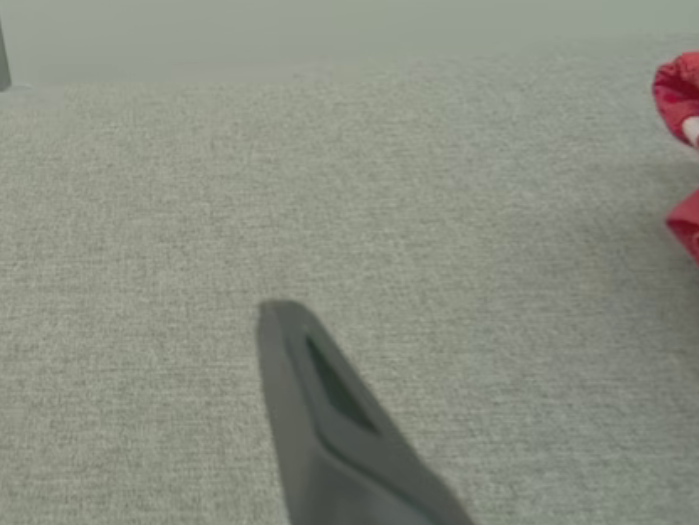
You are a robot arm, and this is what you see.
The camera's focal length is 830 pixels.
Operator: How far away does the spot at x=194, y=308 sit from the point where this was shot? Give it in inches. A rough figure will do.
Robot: Maybe 10 inches.
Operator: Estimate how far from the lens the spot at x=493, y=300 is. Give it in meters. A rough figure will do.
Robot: 0.28 meters.
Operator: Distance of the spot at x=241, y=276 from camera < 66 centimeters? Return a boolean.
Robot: true
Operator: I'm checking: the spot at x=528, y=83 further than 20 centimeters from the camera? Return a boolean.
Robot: true
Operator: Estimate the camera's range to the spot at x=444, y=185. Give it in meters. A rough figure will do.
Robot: Estimated at 0.33 meters.
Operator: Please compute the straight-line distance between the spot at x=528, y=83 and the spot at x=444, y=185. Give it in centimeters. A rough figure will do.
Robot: Approximately 11 centimeters.
